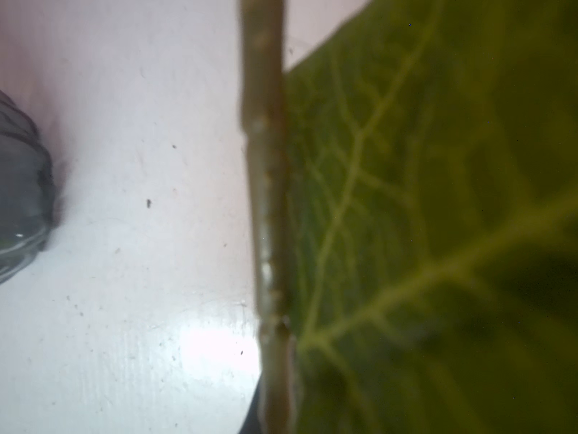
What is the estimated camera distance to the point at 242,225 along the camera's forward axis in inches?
4.32

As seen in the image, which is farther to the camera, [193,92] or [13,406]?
[13,406]

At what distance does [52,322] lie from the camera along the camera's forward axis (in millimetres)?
134

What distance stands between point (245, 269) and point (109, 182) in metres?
0.08

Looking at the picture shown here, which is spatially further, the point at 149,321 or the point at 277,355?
the point at 149,321

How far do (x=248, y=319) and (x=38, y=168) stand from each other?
0.402 ft

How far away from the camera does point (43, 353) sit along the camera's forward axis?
0.451 ft

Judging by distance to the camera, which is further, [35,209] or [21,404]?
[21,404]

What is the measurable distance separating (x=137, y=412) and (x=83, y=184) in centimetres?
11.6

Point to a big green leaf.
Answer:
(476,225)

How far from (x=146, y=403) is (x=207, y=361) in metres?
0.04

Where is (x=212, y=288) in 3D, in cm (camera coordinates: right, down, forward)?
(-3.7, 3.2, 11.5)

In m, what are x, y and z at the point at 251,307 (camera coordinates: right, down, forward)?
(-0.017, 0.039, 0.113)

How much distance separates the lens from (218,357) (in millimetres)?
118

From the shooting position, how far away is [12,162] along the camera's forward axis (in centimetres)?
10.5

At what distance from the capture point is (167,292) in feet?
0.39

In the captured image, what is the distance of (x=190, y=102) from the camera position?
10.9cm

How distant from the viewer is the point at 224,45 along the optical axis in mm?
103
